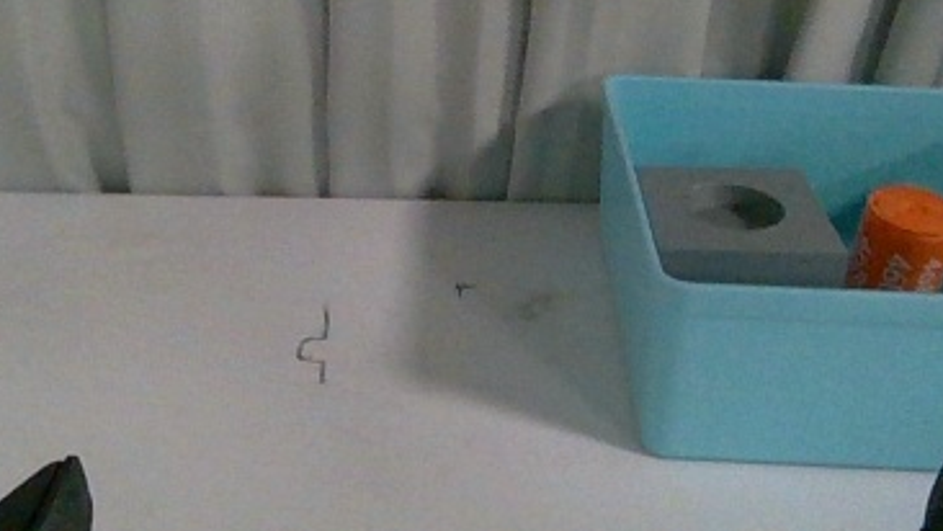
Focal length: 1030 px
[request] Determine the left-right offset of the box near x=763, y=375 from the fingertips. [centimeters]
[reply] 15 centimeters right
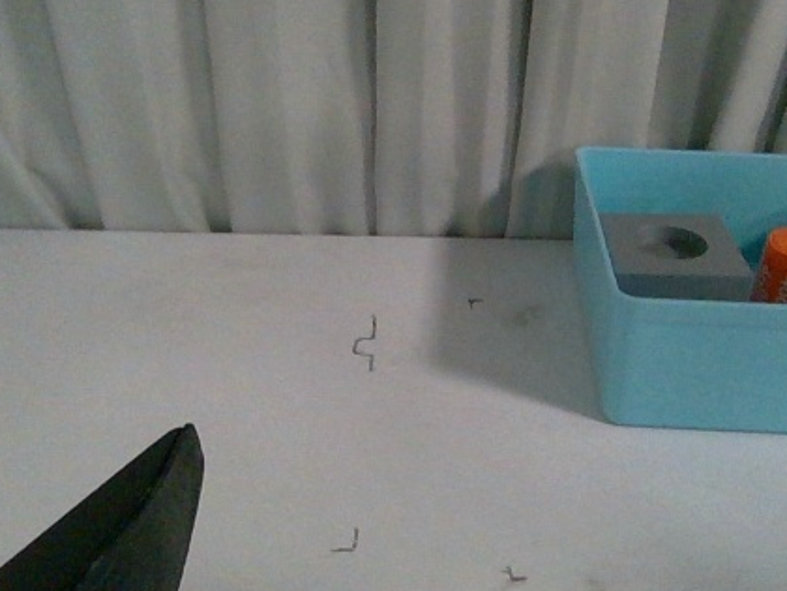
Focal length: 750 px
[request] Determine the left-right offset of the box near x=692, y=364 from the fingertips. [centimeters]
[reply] 15 centimeters right
